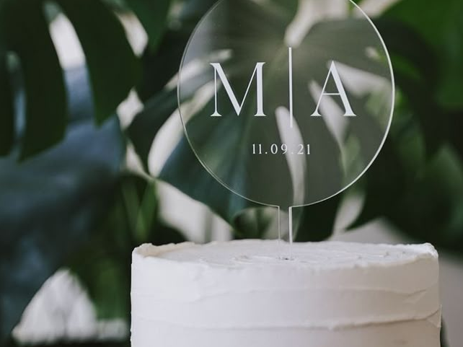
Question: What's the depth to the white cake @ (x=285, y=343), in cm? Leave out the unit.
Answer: 77.3

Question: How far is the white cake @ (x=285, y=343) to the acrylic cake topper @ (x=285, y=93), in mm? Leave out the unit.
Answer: 155

